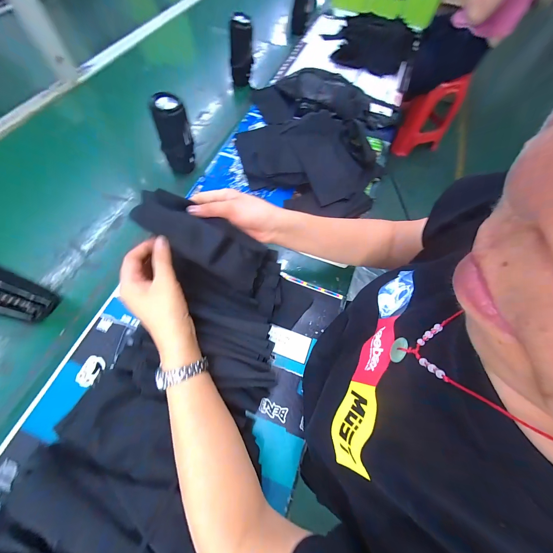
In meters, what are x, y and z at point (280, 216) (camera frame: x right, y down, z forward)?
(0.006, -0.086, 0.344)

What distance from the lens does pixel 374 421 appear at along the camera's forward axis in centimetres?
19.9

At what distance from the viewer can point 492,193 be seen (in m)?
0.241

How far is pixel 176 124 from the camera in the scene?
0.452m

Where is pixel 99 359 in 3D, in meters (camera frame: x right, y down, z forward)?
(-0.269, 0.126, 0.369)

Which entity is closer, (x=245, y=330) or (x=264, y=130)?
(x=245, y=330)

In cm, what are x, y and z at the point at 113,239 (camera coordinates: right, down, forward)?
(-31.4, -7.2, 46.9)

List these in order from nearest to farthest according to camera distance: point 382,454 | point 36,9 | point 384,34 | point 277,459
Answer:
1. point 382,454
2. point 277,459
3. point 36,9
4. point 384,34

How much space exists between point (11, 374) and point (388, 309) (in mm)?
526

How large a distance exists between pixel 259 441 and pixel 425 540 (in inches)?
9.66

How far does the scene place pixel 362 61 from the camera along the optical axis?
2.487ft

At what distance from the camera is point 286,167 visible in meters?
0.513

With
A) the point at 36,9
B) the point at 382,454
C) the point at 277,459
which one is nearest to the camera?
the point at 382,454

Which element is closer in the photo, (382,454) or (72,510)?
(382,454)

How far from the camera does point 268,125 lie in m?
0.621

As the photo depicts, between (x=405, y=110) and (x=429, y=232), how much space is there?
147.7cm

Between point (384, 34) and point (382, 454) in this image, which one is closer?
point (382, 454)

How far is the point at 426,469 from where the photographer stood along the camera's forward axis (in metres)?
0.150

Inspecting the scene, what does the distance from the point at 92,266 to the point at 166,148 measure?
27.1 cm

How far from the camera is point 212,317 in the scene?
0.332 m

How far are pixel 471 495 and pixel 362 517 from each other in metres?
0.086

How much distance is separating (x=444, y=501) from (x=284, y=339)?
0.278m

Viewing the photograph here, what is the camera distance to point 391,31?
0.710 metres
